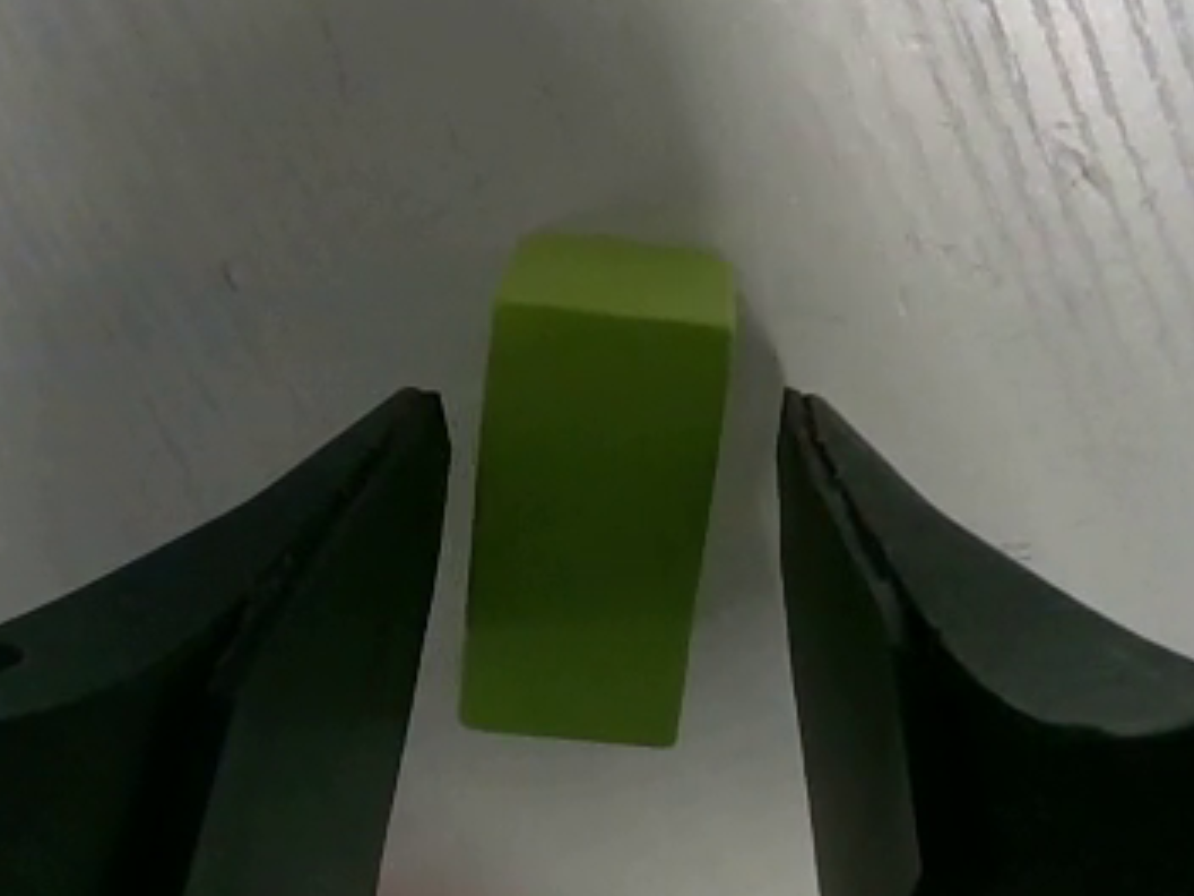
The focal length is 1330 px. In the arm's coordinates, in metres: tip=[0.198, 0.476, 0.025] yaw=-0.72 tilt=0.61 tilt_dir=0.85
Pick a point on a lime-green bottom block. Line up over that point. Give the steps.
Lime-green bottom block: pixel (608, 378)
Spot straight below the gripper: (609, 429)
Offset right in the image ≈ 0.000 m
Offset up in the image ≈ 0.011 m
Image right, in the arm's axes = (cos(yaw), sin(yaw)) = (cos(-0.72), sin(-0.72)) = (0.752, -0.659)
Image up, in the arm's axes = (-sin(yaw), cos(yaw)) = (0.659, 0.752)
Move = offset right × image right + offset up × image up = 0.000 × (0.752, -0.659) + 0.011 × (0.659, 0.752) = (0.007, 0.008) m
Target = tip + move = (0.198, 0.476) + (0.007, 0.008) = (0.205, 0.484) m
Length of the move = √(0.007² + 0.008²) = 0.011 m
Lined up before moving (within 0.02 m)? 0.011 < 0.02, so yes
